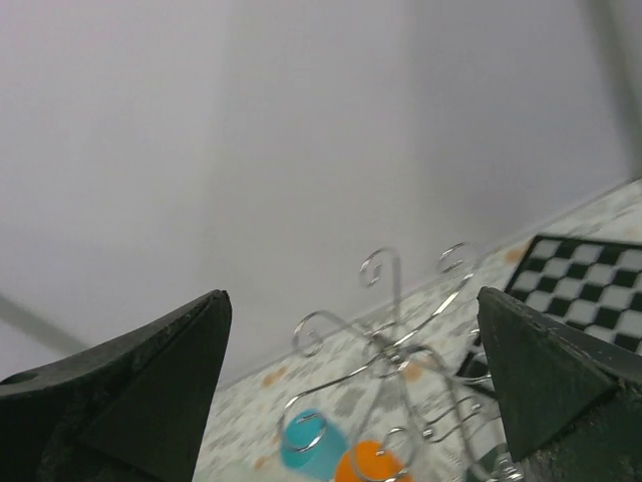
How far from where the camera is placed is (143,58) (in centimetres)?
65.2

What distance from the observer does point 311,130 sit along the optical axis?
0.711 m

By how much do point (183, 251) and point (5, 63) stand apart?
391mm

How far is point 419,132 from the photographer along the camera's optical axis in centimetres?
70.9

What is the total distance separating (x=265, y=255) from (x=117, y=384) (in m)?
0.788

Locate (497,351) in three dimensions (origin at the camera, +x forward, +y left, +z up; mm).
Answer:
(127, -53, -34)

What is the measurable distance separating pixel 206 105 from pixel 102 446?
2.212ft

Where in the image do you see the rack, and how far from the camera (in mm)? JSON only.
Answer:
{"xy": [397, 351], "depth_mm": 814}

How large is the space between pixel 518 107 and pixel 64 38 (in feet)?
2.244

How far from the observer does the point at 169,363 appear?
0.105m

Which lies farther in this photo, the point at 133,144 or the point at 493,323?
the point at 133,144

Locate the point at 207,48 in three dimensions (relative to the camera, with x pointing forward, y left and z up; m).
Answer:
(0.640, 0.163, 0.277)

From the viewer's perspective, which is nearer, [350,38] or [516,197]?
[350,38]

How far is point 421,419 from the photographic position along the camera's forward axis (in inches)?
26.57

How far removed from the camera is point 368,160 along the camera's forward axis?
0.740 m

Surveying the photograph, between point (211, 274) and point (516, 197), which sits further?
point (211, 274)

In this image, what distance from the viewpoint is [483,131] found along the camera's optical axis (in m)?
0.704

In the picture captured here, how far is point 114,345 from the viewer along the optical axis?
97mm
